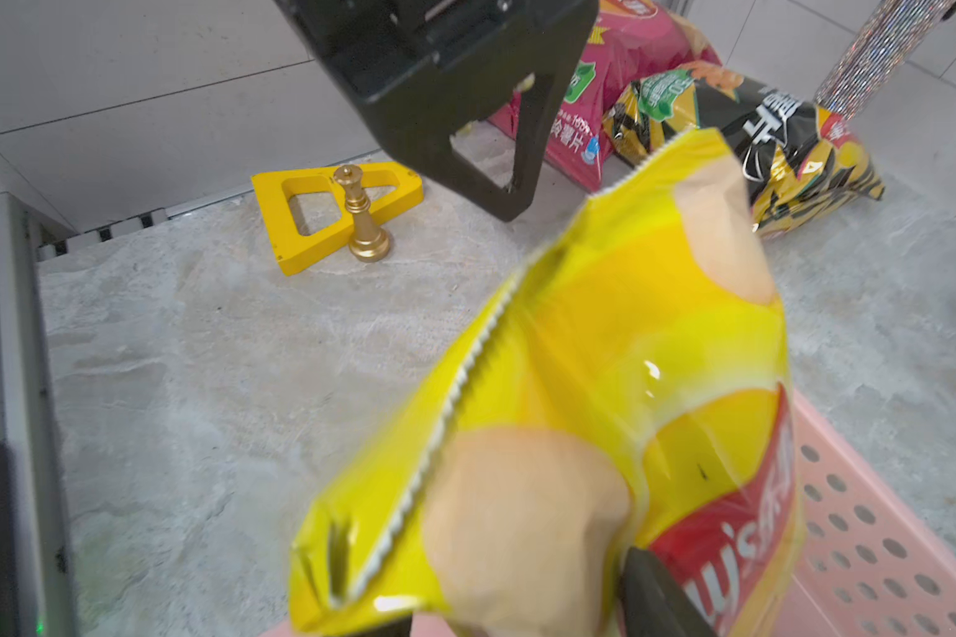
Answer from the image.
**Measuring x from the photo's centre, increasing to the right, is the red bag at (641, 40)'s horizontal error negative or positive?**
positive

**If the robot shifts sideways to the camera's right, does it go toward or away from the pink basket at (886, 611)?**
toward

